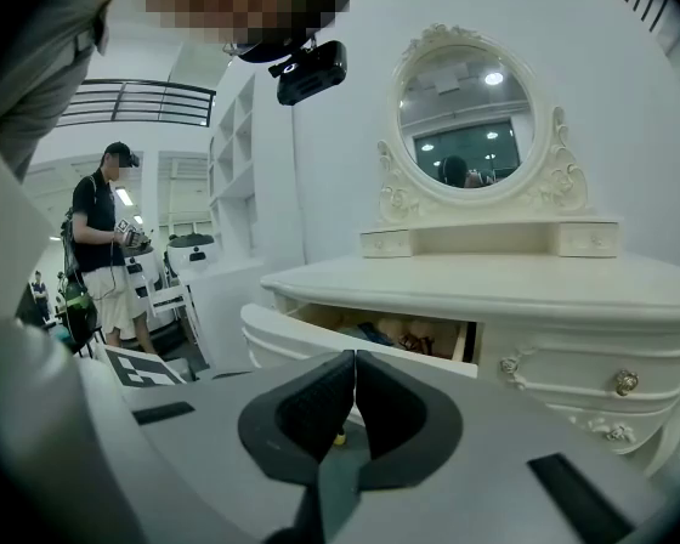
**Question:** Less than 70 centimeters between the lens and pixel column 430, row 186? (Y/N)
**Answer:** Y.

**Question:** For this image, determine the depth of pixel column 470, row 311.
**Answer:** 17.1 centimeters.

**Question:** Tell me the distance from the viewpoint to pixel column 281, row 160.
**Answer:** 83.4 centimeters.

**Question:** Estimate the camera's range to pixel column 289, row 109.
**Answer:** 80.1 centimeters.

**Question:** Tell me how far into the scene pixel column 298, row 153 sits, measured from the camera.
**Answer:** 86.6 centimeters.

**Question:** What's the spatial distance between pixel column 385, row 148 and pixel column 346, row 199?
**Answer:** 25.7 centimeters.

**Question:** Give an estimate of the distance between pixel column 281, row 160 and pixel column 470, row 311.
**Answer:** 100.7 centimeters.

